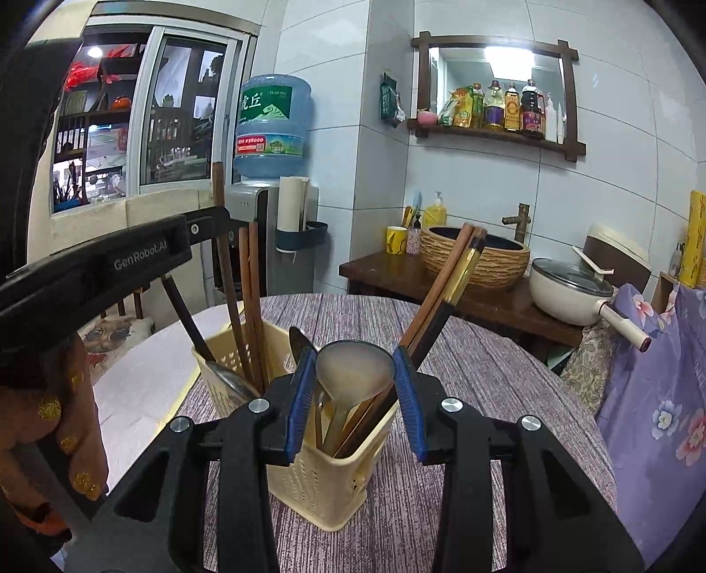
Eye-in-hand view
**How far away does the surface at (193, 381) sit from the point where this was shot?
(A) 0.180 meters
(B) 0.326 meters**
(B)

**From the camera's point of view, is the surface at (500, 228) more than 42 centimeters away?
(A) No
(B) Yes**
(B)

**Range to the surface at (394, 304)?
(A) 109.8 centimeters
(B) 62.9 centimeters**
(B)

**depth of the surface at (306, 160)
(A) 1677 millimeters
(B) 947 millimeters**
(B)

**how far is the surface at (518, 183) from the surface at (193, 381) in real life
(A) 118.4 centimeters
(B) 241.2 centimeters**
(A)

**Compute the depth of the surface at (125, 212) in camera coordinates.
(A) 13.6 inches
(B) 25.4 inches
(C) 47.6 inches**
(B)

